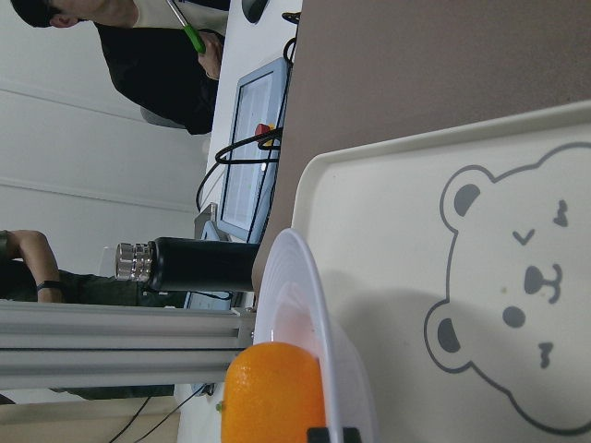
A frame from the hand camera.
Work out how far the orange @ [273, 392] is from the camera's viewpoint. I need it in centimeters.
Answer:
About 17.8 centimeters.
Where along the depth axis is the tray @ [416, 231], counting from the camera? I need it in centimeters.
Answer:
It's 24.9 centimeters away.
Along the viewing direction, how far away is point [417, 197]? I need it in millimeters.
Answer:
About 251 millimeters.
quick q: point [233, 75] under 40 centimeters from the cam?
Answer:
no
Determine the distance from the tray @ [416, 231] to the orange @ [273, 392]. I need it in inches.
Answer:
Roughly 4.9 inches.
